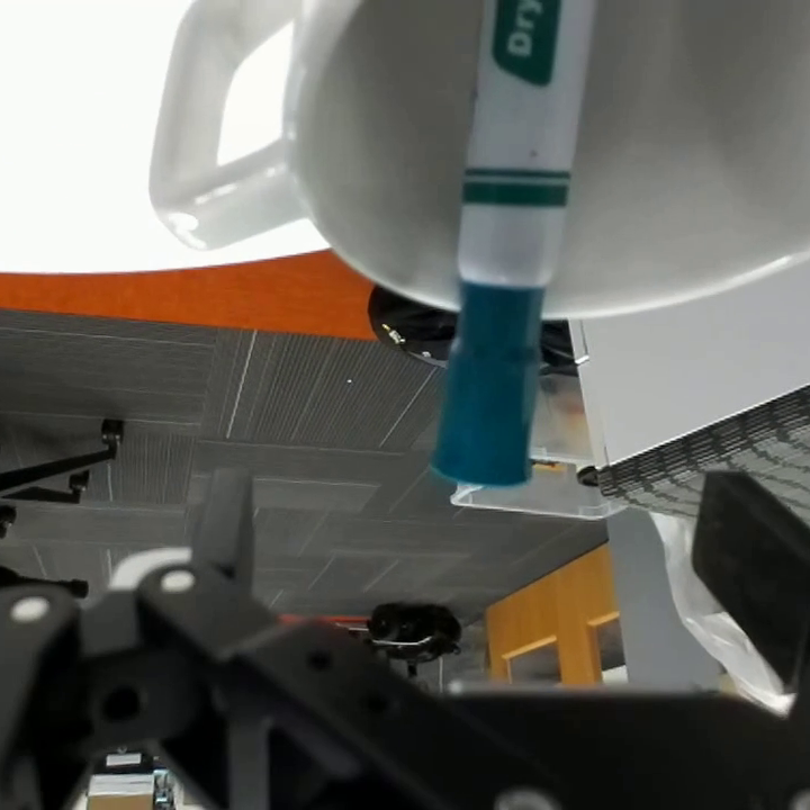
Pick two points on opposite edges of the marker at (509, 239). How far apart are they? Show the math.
Physical size ~ 1.6 cm
Edge pixels: (460, 233), (560, 246)
Apparent size = sqrt((560 - 460)**2 + (246 - 233)**2) = 101 px
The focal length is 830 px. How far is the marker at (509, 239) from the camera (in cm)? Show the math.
Distance = focal length * physical size / apparent size = 830 * 1.6 / 101 = 13.1 cm
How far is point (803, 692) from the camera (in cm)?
8.7
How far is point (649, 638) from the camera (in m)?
2.343
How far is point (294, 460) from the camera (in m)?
2.540
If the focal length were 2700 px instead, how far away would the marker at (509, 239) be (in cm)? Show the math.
Distance = focal length * physical size / apparent size = 2700 * 1.6 / 101 = 42.8 cm
